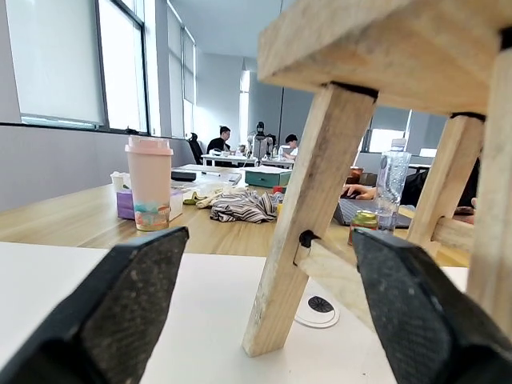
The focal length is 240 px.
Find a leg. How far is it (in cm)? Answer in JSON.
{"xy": [340, 114], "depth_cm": 13.6}
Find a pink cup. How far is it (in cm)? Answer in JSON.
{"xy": [148, 154], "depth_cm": 44.3}
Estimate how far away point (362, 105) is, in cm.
13.8
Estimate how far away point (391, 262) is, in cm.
6.9
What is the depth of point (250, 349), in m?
0.198
